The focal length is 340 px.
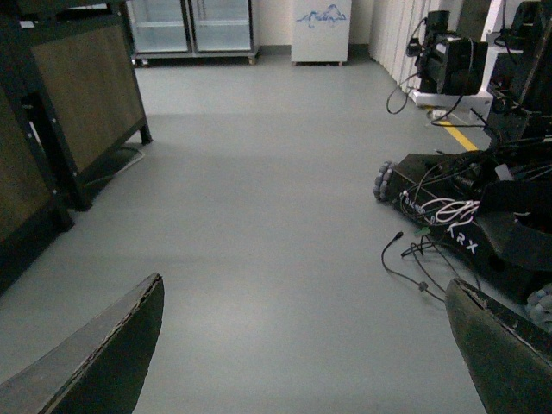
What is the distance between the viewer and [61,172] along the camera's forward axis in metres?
1.208

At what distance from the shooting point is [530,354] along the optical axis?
7.0cm

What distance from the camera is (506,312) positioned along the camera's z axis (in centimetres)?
8.1

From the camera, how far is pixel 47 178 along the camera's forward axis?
111.7 cm

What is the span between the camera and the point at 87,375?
65mm

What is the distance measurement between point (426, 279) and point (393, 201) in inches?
13.37

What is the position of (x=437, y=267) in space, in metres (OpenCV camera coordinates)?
(0.441, 0.155, 0.935)

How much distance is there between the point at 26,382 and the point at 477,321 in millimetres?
98

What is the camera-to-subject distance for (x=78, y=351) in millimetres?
68

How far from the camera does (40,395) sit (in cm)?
5.8

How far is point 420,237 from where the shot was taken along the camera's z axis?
1.048m

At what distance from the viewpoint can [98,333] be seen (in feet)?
0.238

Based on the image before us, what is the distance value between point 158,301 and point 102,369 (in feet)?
0.084

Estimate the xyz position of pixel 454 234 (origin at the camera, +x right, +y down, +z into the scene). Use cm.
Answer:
(47.8, 6.2, 91.4)

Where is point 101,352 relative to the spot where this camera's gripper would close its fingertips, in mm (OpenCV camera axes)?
(-43, 6, -31)

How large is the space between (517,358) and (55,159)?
1394 millimetres

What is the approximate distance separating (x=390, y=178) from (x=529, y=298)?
1.756 feet

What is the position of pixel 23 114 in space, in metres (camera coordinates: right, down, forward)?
(-0.763, -0.293, 1.026)

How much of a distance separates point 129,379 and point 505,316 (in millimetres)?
89
